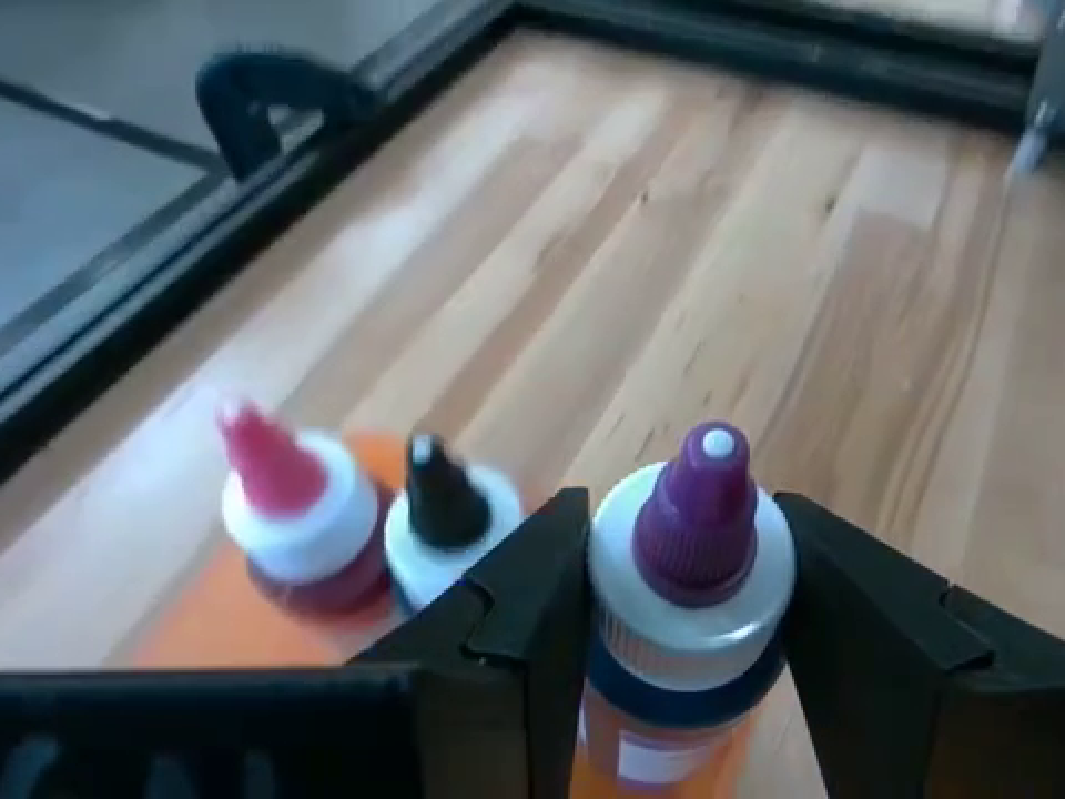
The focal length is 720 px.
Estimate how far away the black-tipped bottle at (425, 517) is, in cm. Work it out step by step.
True size ~ 2.3 cm
Endpoints: (386, 552), (483, 467)
Apparent size = sqrt((483 - 386)**2 + (552 - 467)**2) = 129 px
Depth = focal length * true size / apparent size = 720 * 2.3 / 129 = 12.8 cm
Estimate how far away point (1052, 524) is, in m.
0.241
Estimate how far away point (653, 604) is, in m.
0.085
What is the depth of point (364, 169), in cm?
36.6
